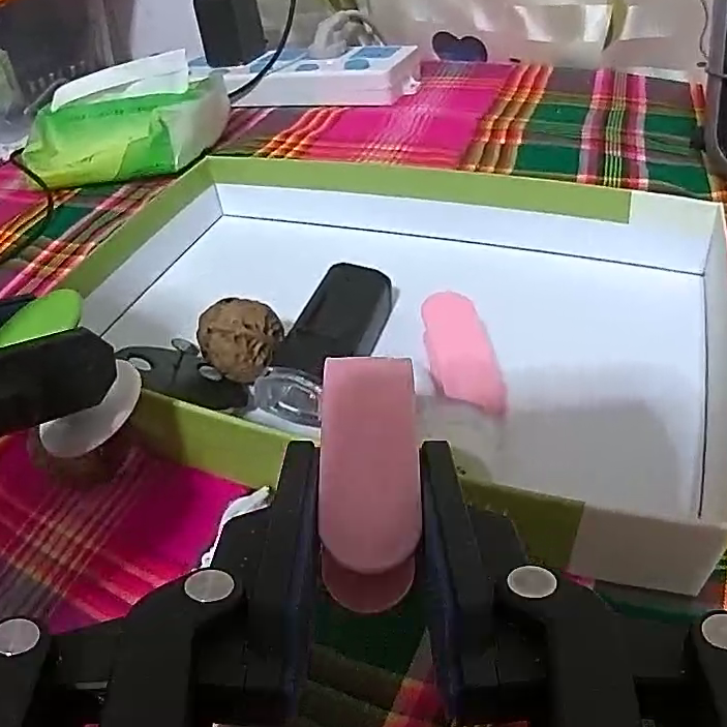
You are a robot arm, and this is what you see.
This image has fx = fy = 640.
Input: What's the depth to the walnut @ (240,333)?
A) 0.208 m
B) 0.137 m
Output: A
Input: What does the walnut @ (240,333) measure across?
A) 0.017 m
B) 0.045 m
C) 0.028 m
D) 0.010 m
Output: C
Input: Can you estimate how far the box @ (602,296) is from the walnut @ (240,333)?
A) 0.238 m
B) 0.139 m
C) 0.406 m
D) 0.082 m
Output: B
